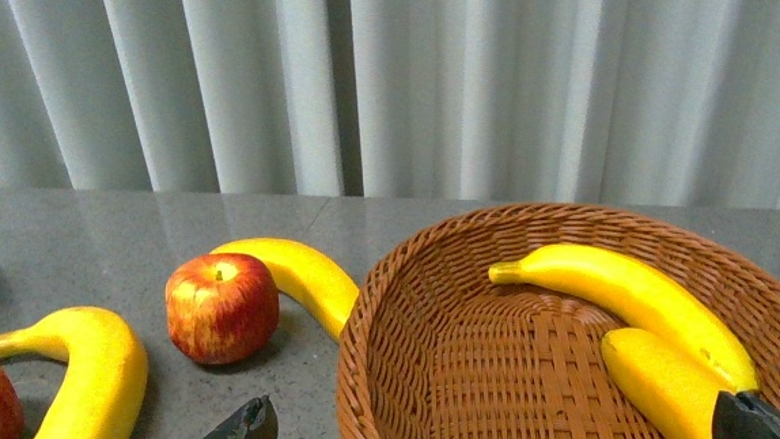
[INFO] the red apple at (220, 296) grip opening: 7 centimeters
